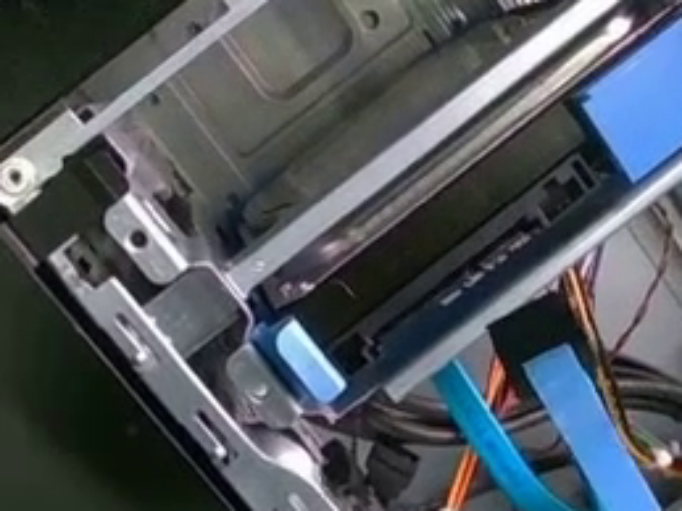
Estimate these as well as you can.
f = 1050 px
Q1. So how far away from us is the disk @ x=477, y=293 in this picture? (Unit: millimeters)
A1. 205 millimetres

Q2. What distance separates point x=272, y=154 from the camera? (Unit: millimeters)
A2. 344 millimetres

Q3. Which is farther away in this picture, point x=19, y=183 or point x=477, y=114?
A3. point x=477, y=114

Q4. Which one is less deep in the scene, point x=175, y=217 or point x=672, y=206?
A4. point x=175, y=217

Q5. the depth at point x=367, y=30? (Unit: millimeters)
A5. 342 millimetres

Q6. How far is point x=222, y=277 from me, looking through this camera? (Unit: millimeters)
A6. 193 millimetres

